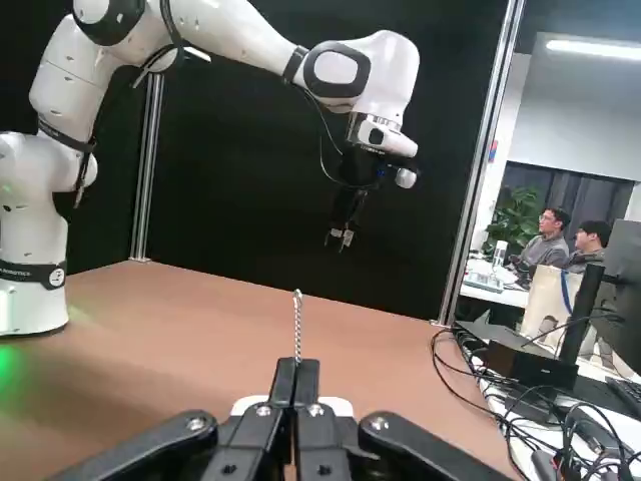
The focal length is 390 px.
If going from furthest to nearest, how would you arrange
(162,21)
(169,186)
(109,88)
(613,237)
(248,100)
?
(169,186)
(248,100)
(613,237)
(109,88)
(162,21)

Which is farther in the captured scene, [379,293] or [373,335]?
[379,293]

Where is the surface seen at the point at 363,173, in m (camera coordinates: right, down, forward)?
(0.068, -0.113, 0.640)

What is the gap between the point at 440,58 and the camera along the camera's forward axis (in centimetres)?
123.0

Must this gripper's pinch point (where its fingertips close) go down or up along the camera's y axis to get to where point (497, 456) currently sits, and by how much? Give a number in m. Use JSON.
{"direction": "down", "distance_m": 0.322}

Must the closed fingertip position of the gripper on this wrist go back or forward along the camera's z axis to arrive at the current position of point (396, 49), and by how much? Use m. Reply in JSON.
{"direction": "forward", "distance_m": 0.441}

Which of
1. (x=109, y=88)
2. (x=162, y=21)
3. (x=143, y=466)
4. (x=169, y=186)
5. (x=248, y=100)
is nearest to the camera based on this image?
(x=143, y=466)

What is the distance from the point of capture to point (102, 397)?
64.1 cm

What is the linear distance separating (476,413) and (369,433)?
831 mm

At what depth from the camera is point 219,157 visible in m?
1.416

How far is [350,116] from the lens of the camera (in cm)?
63.4

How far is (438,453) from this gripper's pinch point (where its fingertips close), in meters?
0.075

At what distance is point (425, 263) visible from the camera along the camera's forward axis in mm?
1340

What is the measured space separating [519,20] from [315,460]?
1445 millimetres

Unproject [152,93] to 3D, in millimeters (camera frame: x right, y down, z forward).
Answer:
(-612, -538, 1395)

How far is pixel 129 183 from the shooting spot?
1.414m

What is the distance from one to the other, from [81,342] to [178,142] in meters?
0.852

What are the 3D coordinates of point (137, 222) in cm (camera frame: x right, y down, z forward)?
(-70.4, -7.3, 147.6)

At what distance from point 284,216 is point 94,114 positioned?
2.400ft

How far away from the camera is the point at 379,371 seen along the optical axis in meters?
0.925

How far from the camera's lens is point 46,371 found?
0.685 metres

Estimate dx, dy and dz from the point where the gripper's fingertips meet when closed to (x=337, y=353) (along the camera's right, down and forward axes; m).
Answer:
(0.047, 0.226, 0.825)

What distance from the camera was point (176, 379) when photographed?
73.4 cm

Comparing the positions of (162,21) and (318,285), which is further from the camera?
(318,285)

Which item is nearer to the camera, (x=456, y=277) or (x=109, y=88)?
(x=109, y=88)

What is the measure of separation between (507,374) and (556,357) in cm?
17.0

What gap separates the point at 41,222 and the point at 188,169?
2.342 ft
